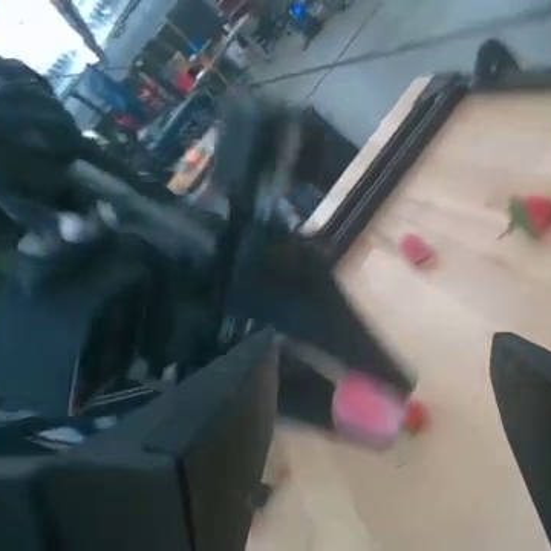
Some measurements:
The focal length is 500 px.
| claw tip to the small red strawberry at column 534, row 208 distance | 35 cm. |
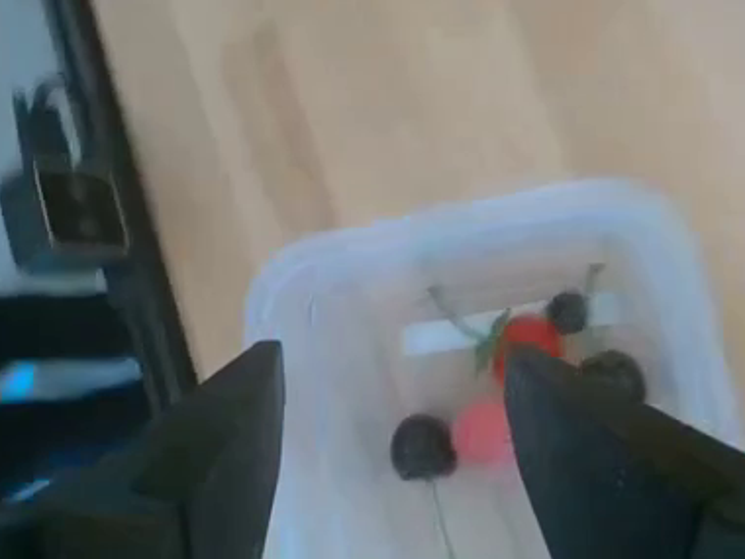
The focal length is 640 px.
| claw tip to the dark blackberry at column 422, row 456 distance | 14 cm. |
